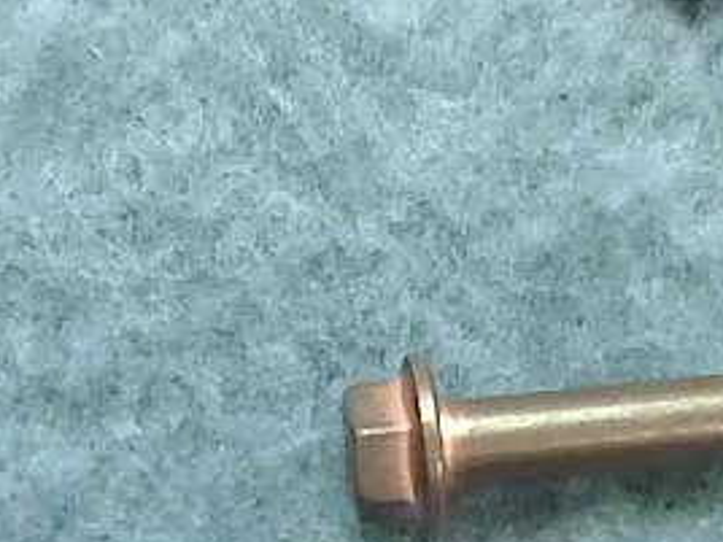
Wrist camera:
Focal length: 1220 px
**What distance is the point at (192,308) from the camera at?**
Its depth is about 145 millimetres.

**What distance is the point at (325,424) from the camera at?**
Its depth is about 141 millimetres.

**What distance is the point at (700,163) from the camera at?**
Its depth is about 146 millimetres.

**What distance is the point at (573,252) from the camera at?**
Its depth is about 144 millimetres.

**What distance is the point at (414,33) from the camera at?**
Its depth is about 151 millimetres.

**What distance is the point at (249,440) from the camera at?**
Its depth is about 141 millimetres.

